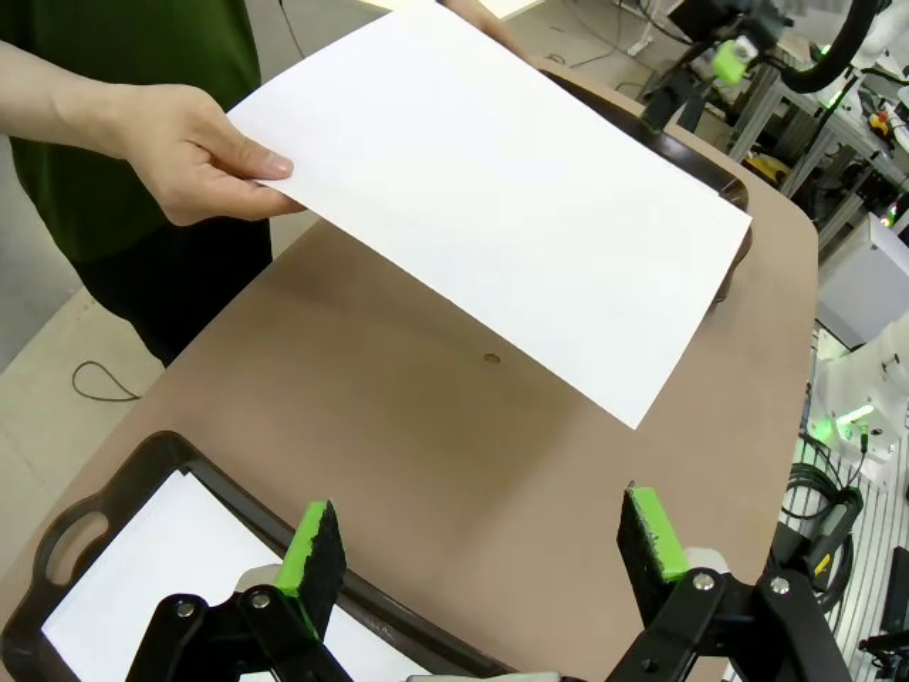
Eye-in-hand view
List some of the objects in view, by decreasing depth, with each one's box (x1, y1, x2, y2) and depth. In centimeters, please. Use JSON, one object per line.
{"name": "dark brown tray", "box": [541, 68, 753, 304], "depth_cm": 67.9}
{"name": "dark brown tray", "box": [0, 432, 513, 682], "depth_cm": 35.2}

